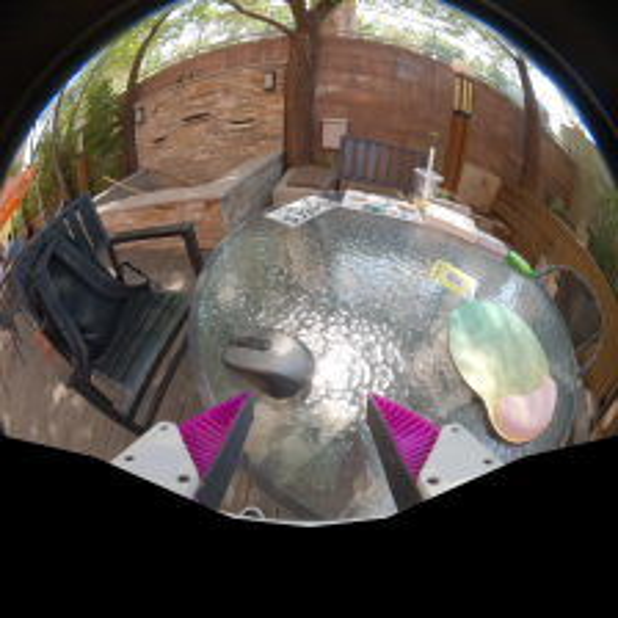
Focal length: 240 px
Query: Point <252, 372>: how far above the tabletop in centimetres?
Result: About 2.5 cm
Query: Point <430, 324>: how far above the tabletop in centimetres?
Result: About 0.0 cm
